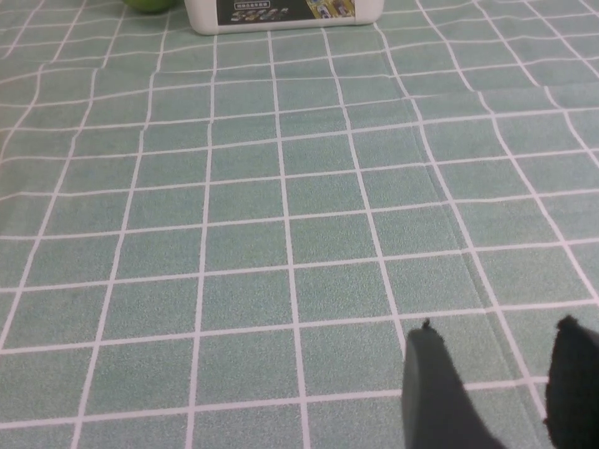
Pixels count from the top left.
the surface at x=547, y=80 vs the surface at x=51, y=30 nearer: surface at x=547, y=80
the surface at x=341, y=121 z distance from camera (millimeters): 402
the surface at x=522, y=274/the surface at x=510, y=91 farther from lens: surface at x=510, y=91
depth at the surface at x=433, y=116 (millimeters): 398
point-to-point distance the surface at x=545, y=328–the surface at x=433, y=116 (millimeters): 185
